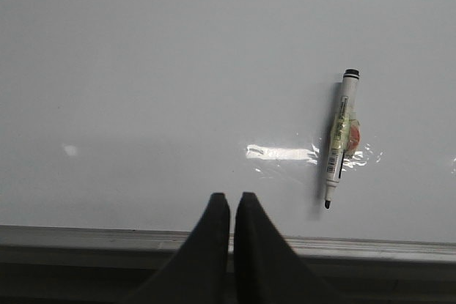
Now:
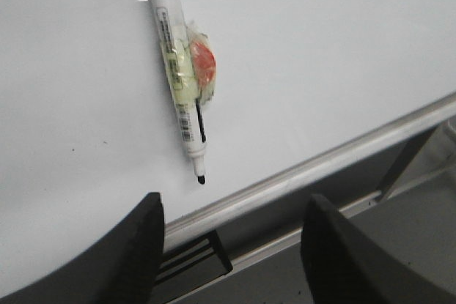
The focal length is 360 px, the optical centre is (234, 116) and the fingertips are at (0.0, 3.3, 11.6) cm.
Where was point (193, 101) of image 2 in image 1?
[342, 150]
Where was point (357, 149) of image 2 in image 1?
[442, 252]
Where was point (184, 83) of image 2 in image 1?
[342, 137]
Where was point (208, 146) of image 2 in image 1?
[340, 187]
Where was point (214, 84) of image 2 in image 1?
[355, 150]
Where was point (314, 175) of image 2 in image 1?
[403, 255]
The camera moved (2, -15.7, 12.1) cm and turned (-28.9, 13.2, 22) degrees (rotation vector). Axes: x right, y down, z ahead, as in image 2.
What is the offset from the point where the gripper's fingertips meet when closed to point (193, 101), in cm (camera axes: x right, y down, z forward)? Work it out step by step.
Same point in image 1: (342, 150)
Lens distortion: small
Without the rotation = (342, 150) rotated by (28.9, -13.2, -22) degrees = (231, -65)
Shift in y = -65 - 101 = -166 px
Pixels from centre = -65 - 116 = -181 px
Depth = (focal length * move down - pixels from centre * move ahead) / shift = (360 * (-15.7) - (-181) * 12.1) / (-166) = (-5652 - (-2190.1)) / (-166) = -3461.9 / (-166) = 20.9 cm
Right of the camera = (x - centre x) * depth / focal length = (193 - 234) * 20.9 / 360 = -2.4 cm
Down from the camera = (y - centre y) * depth / focal length = (101 - 116) * 20.9 / 360 = -0.9 cm
From the fingertips = (right, down, depth) - fingertips = (-2.4, -0.9, 20.9) - (0.0, 3.3, 11.6) = (-2.4, -4.2, 9.3) cm
Between the fingers? no
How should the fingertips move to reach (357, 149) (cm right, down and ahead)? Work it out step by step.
Same point in image 1: (442, 252)
Lens distortion: small
Without the rotation = (442, 252) rotated by (28.9, -13.2, -22) degrees = (340, 0)
Shift in y = 0 - 149 = -149 px
Pixels from centre = 0 - 116 = -116 px
Depth = (focal length * move down - pixels from centre * move ahead) / shift = (360 * (-15.7) - (-116) * 12.1) / (-149) = (-5652 - (-1403.6)) / (-149) = -4248.4 / (-149) = 28.5 cm
Right of the camera = (x - centre x) * depth / focal length = (357 - 234) * 28.5 / 360 = 9.7 cm
Down from the camera = (y - centre y) * depth / focal length = (149 - 116) * 28.5 / 360 = 2.6 cm
From the fingertips = (right, down, depth) - fingertips = (9.7, 2.6, 28.5) - (0.0, 3.3, 11.6) = (9.7, -0.7, 16.9) cm
Between the fingers? no
